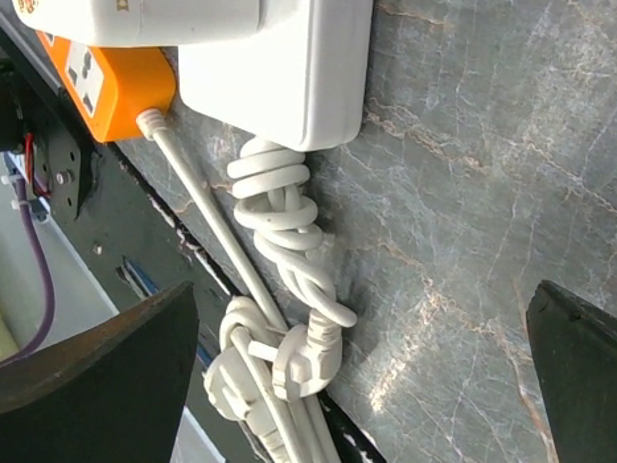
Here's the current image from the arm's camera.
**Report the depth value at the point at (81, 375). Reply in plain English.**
About 9.2 cm.

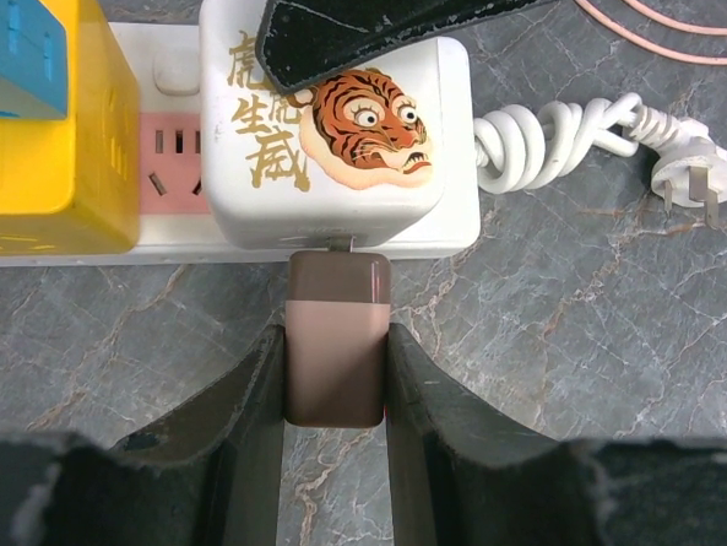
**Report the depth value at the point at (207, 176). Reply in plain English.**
About 11.4 cm.

